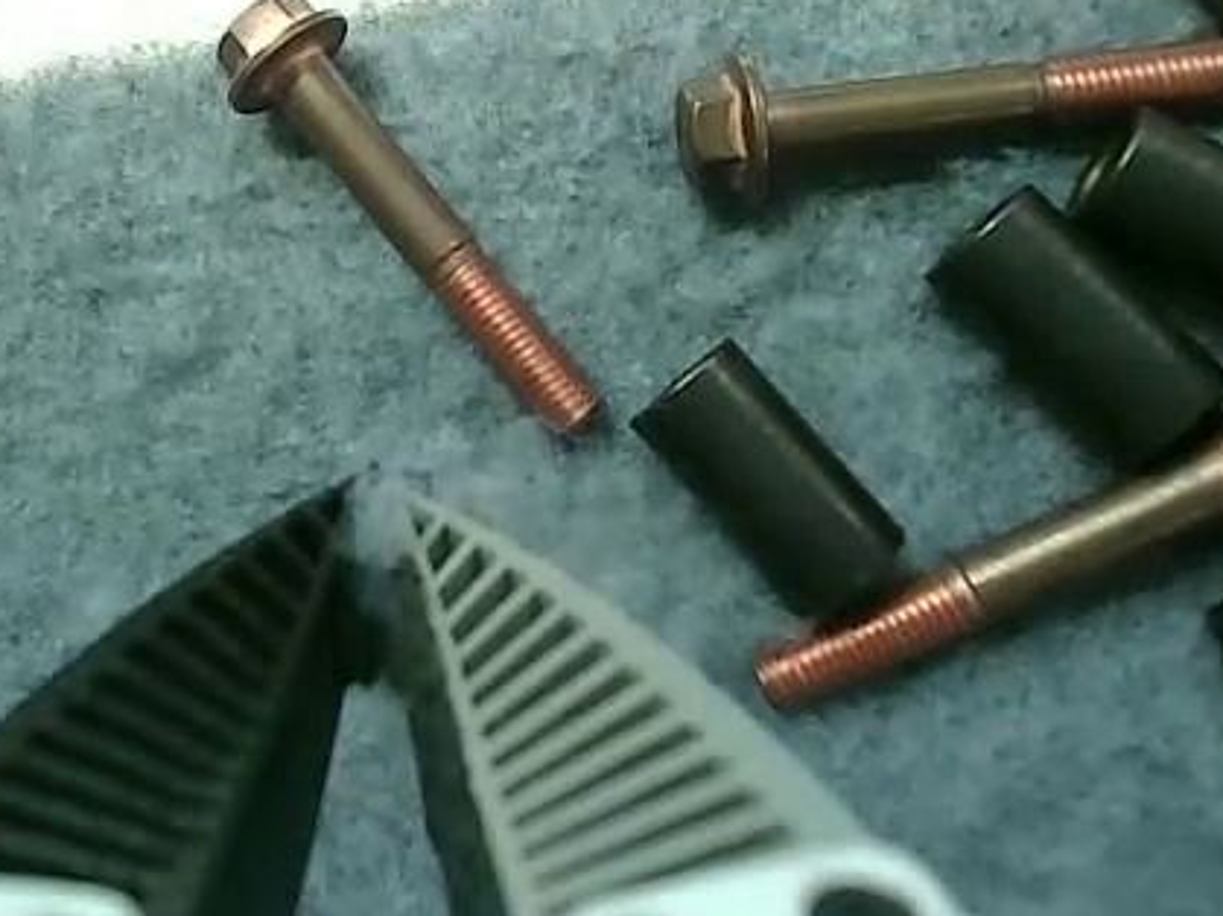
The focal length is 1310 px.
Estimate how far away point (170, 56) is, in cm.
20.3
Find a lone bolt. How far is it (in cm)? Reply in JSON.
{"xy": [413, 211], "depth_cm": 18.5}
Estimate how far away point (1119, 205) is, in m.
0.167
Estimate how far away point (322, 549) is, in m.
0.124
